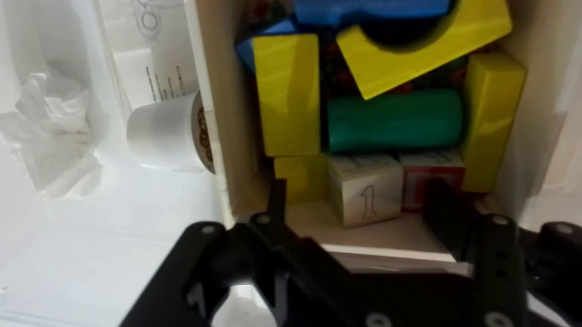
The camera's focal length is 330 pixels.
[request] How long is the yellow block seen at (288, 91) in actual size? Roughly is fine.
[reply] It comes to about 6cm.
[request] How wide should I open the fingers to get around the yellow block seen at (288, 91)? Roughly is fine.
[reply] roughly 3cm
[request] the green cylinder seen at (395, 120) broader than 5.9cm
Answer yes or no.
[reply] no
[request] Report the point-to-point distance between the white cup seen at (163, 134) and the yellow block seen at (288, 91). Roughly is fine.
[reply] Approximately 7cm.
